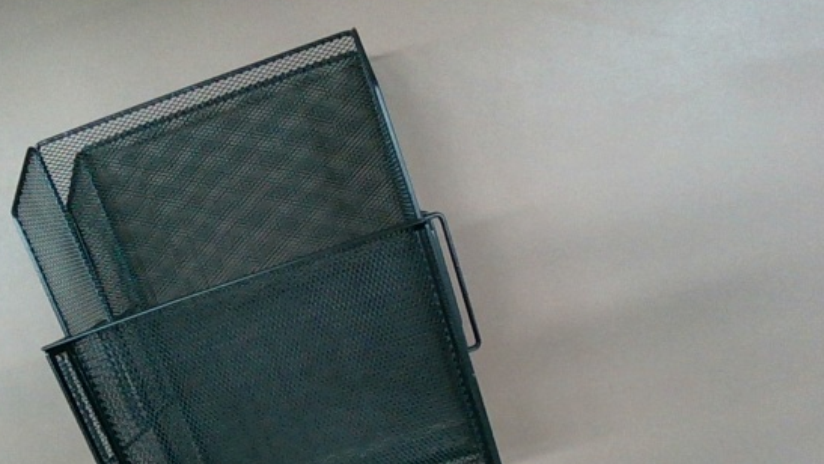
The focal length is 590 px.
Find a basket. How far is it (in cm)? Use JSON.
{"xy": [262, 368], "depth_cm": 50.4}
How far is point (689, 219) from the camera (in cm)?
47.7
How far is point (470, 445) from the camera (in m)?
0.48
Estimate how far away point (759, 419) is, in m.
0.51
